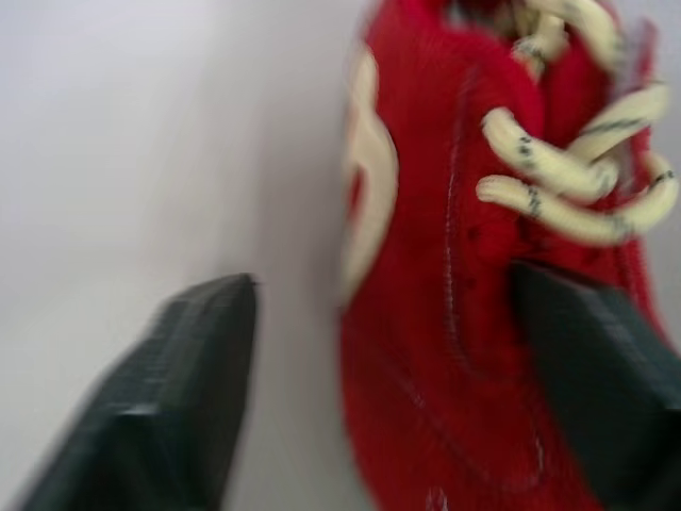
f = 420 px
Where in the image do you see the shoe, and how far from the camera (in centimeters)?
<480, 299>, 9 centimeters
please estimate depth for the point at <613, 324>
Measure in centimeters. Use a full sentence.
The point at <613, 324> is at a depth of 7 centimeters.
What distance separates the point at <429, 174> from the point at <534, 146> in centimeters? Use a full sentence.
The Euclidean distance from the point at <429, 174> to the point at <534, 146> measures 2 centimeters.
